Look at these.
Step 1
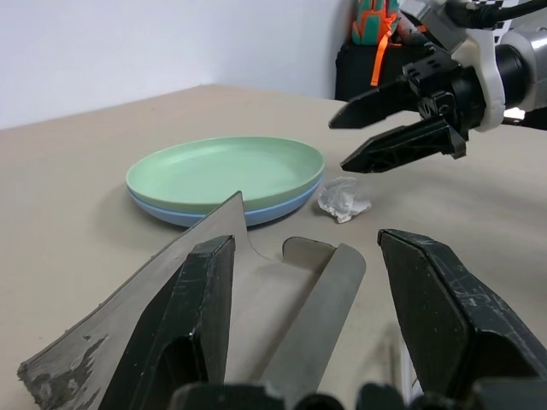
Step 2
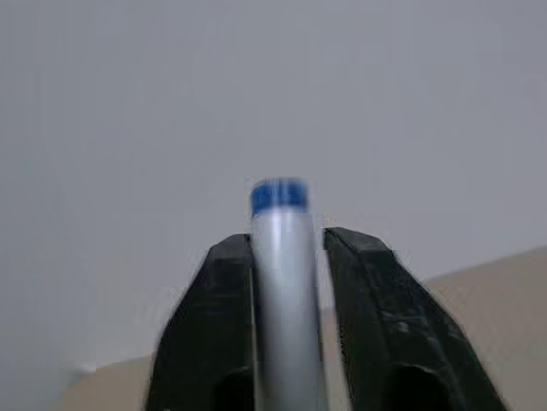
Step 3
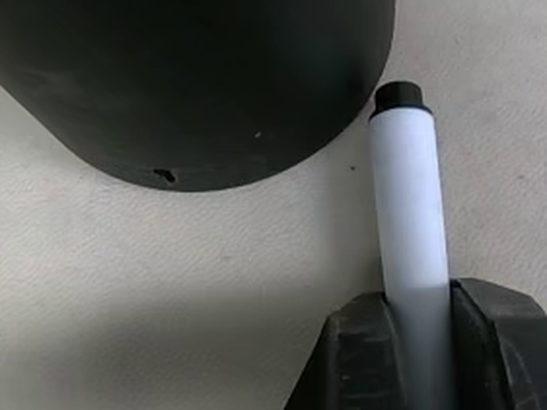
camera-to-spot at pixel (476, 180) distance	4.3 inches
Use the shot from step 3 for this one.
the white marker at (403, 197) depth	4.1 inches
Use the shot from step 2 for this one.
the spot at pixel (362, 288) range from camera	3.0 inches
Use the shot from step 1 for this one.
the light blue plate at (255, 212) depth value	10.3 inches
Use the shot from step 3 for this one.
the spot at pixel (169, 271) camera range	4.4 inches
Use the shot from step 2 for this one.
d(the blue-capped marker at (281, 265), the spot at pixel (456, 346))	1.4 inches
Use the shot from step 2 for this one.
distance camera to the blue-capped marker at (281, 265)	3.6 inches
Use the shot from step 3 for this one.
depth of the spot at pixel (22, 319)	4.5 inches
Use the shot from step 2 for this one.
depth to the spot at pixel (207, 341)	2.5 inches
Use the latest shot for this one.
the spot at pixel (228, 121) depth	3.9 inches
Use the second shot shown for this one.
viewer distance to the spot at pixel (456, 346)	2.6 inches
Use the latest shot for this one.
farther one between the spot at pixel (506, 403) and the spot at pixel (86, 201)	the spot at pixel (86, 201)
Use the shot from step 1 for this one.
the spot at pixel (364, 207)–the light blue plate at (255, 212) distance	3.8 inches
